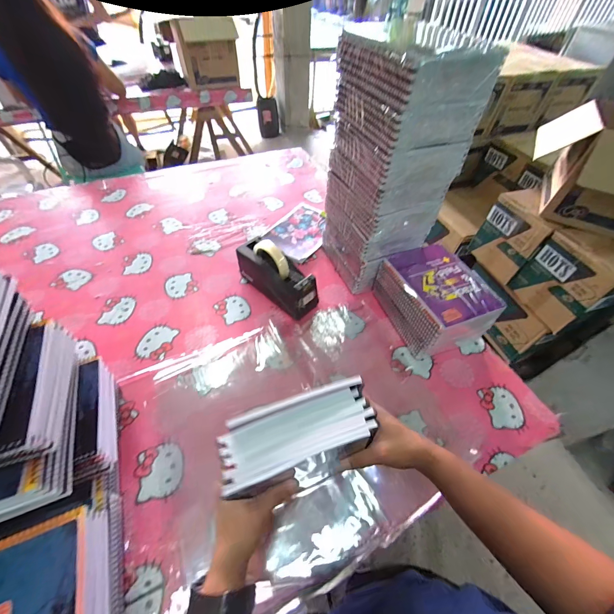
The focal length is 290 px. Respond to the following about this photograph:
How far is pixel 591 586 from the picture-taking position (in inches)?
10.35

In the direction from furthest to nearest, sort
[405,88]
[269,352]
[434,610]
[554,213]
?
[554,213] → [269,352] → [405,88] → [434,610]

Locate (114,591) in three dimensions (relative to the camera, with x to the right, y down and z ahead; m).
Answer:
(-0.239, 0.353, 0.360)

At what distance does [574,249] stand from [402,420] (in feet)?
3.259

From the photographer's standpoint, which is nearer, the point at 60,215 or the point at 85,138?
the point at 60,215

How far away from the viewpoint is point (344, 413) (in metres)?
0.301

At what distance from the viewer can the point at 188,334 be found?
61.7 cm

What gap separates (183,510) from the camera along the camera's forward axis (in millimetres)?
434

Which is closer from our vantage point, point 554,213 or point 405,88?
point 405,88

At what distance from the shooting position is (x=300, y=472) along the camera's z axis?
453 mm

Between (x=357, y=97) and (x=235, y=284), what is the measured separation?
17.97 inches

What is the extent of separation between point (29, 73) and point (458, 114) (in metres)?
1.628

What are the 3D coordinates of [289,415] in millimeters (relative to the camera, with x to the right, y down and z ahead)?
(-18, 115, 305)

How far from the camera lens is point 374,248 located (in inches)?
23.10

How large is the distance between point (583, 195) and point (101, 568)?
58.60 inches

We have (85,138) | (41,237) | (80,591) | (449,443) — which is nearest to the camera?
(80,591)

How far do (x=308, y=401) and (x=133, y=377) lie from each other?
1.364ft

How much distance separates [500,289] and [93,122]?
2011 millimetres

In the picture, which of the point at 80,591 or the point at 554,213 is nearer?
the point at 80,591

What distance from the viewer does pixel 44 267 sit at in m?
0.738

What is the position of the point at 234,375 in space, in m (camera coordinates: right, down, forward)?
(-0.142, 0.135, 0.570)

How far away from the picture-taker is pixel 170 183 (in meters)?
1.003

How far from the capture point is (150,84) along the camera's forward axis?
5.219 ft
